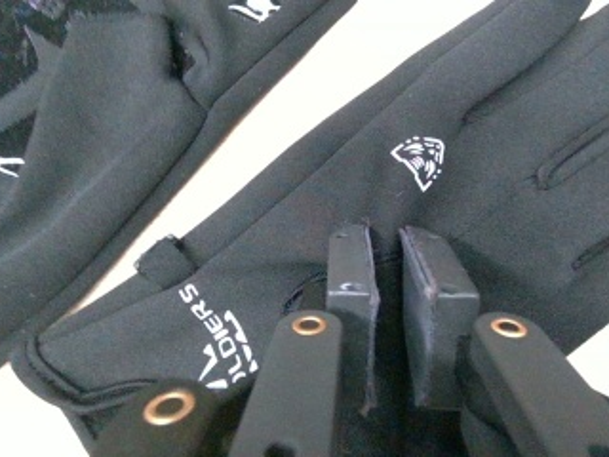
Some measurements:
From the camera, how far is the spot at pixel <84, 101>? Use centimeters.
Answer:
It's about 13.3 cm away.
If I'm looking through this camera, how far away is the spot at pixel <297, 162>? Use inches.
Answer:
The camera is 4.1 in from the spot at pixel <297, 162>.
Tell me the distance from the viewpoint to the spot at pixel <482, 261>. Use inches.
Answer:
About 3.7 in.
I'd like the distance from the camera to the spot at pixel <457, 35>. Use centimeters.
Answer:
Roughly 10.8 cm from the viewpoint.
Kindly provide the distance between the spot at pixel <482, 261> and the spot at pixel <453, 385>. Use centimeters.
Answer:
approx 3.2 cm
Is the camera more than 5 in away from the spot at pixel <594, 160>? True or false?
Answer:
False.
